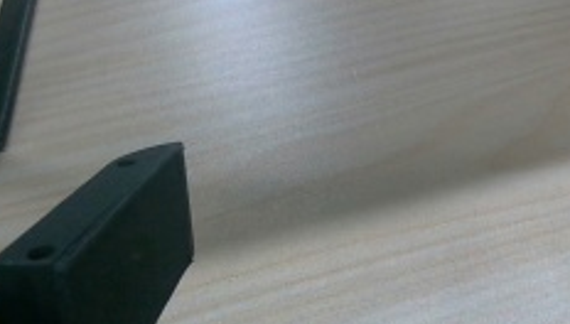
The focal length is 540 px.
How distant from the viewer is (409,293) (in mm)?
185

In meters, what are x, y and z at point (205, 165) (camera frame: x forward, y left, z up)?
(0.234, 0.033, -0.001)

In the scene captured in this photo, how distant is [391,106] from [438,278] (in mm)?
89

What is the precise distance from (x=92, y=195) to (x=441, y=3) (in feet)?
0.861

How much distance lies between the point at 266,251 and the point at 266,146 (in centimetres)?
5.4

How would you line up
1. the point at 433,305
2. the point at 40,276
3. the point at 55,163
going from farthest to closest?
the point at 55,163 > the point at 433,305 > the point at 40,276

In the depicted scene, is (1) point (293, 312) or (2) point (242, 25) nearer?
(1) point (293, 312)

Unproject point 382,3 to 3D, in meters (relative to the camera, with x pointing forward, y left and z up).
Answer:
(0.303, -0.057, 0.093)

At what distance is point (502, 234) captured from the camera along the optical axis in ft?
0.627

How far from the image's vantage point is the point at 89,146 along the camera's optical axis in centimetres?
25.4

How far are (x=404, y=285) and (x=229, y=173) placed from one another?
8.6 cm

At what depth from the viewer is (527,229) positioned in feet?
0.627

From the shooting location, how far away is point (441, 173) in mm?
216

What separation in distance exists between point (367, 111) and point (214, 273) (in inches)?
3.95

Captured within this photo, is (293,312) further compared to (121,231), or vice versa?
(293,312)

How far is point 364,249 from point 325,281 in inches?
0.76

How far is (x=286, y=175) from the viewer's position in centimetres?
22.4

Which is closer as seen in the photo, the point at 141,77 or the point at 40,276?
the point at 40,276

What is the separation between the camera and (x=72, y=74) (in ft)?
0.953

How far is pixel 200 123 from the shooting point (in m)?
0.252

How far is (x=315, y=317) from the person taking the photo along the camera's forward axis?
0.184 m

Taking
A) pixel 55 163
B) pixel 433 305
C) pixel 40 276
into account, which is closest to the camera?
pixel 40 276

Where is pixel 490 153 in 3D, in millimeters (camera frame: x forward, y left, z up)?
(219, -88, 3)
